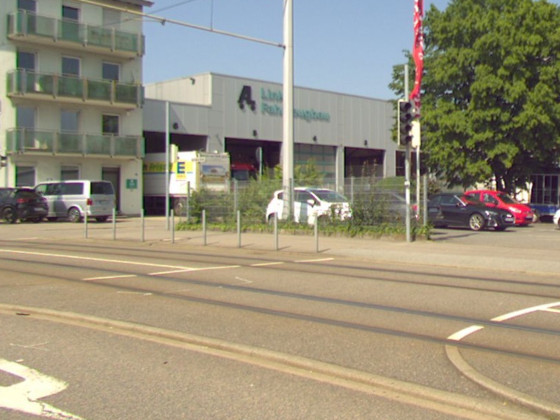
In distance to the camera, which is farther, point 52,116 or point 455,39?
point 52,116

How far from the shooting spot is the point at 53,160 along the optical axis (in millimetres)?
39142

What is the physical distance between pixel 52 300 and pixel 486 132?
26.1 m

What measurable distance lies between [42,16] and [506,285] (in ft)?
111

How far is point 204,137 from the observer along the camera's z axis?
45.2m

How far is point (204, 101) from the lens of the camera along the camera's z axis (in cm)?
4593

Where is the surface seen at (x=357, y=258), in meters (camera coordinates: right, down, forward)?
(1.71, 1.02, 15.66)

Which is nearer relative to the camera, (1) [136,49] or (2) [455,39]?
(2) [455,39]

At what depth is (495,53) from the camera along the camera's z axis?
105 feet

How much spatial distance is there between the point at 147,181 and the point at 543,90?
24077mm

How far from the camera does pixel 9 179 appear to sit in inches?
1486

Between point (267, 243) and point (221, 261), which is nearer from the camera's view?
point (221, 261)

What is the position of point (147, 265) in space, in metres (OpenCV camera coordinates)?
(-2.51, 1.04, 14.87)

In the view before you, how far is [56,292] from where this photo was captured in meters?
10.9

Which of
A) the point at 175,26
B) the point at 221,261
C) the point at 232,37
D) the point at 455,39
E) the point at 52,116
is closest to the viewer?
the point at 221,261

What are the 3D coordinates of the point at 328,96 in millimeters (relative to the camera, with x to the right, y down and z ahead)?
(3585, -8017, 52139)

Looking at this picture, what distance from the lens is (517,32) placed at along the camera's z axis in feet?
105

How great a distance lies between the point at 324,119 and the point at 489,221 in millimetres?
27700

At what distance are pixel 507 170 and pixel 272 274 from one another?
25927mm

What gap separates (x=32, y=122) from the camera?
38828 millimetres

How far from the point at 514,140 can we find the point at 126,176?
21301 mm

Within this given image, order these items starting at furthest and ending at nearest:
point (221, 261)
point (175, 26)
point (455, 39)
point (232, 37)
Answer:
1. point (455, 39)
2. point (232, 37)
3. point (175, 26)
4. point (221, 261)

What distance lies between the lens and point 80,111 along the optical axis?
131ft
